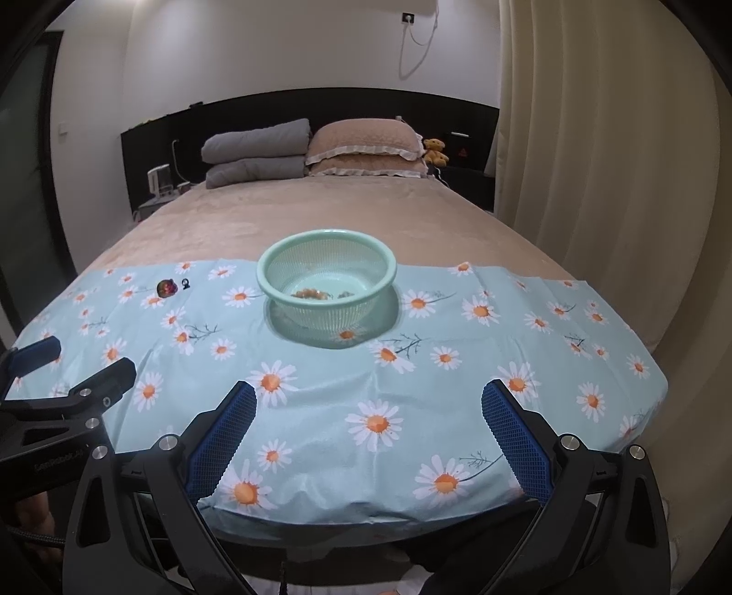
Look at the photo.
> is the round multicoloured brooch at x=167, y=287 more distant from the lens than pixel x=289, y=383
Yes.
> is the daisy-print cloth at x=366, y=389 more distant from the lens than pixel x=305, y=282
No.
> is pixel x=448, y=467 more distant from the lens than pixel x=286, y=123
No.
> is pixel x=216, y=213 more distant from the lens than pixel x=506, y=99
No.
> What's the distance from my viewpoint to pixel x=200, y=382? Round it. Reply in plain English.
Close to 12 inches.
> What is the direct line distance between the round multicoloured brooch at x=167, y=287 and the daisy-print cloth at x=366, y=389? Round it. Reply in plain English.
Best guess: 17 inches.
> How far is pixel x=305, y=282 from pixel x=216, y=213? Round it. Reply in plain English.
~26 inches
